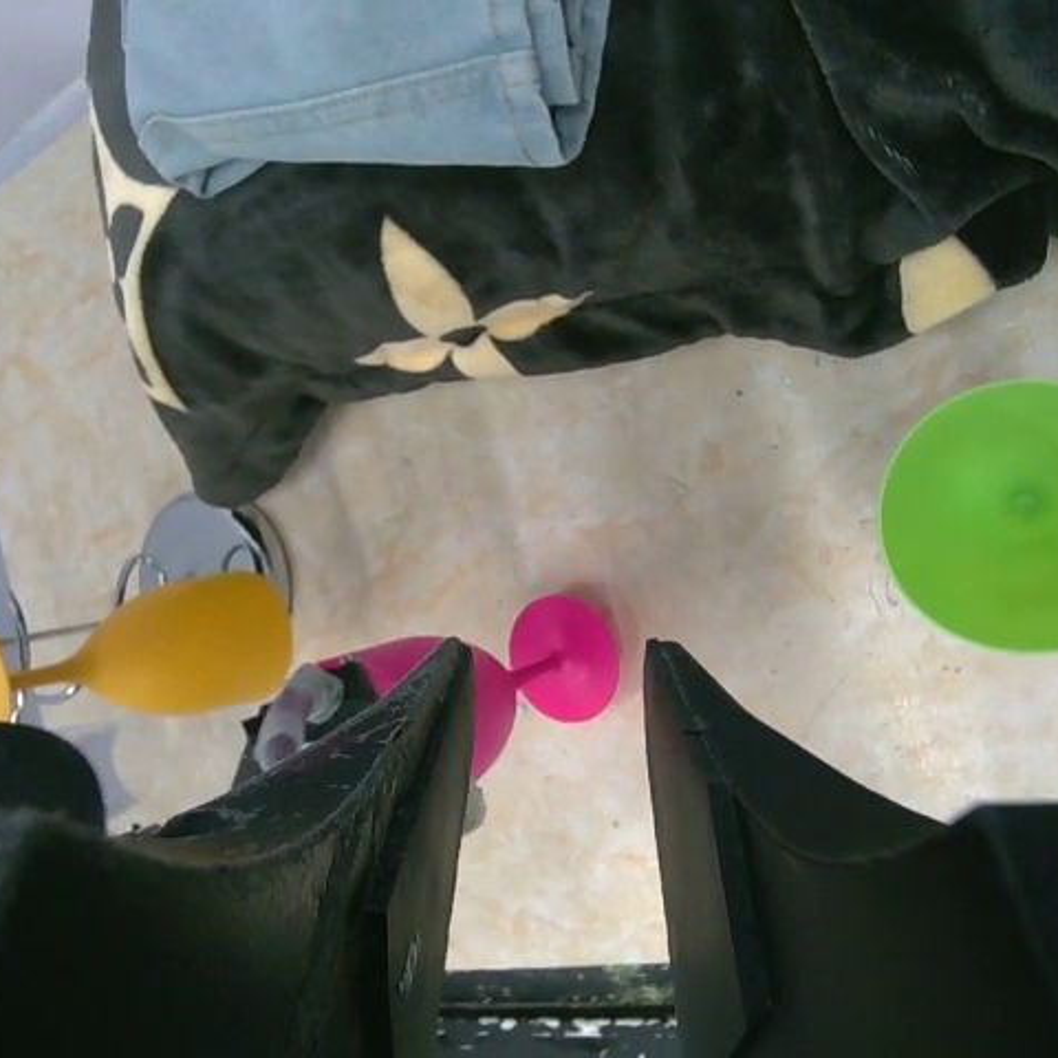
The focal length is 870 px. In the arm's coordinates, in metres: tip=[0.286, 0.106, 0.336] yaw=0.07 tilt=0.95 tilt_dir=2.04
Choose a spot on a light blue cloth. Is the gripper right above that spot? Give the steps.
Light blue cloth: pixel (239, 87)
Where the gripper would land: (873, 564)
Gap right in the picture ≈ -0.178 m
Gap up in the picture ≈ 0.173 m
Picture right, in the arm's axes = (cos(yaw), sin(yaw)) = (cos(0.07), sin(0.07)) = (0.998, 0.070)
Picture up, in the arm's axes = (-sin(yaw), cos(yaw)) = (-0.070, 0.998)
Move = gap right · picture right + gap up · picture up = -0.178 · (0.998, 0.070) + 0.173 · (-0.070, 0.998) = (-0.190, 0.160) m
New position = tip + move = (0.286, 0.106) + (-0.190, 0.160) = (0.096, 0.266) m
Length of the move = √((-0.190)² + 0.160²) = 0.248 m
Lined up (within 0.02 m)? 0.248 ≥ 0.02, so no
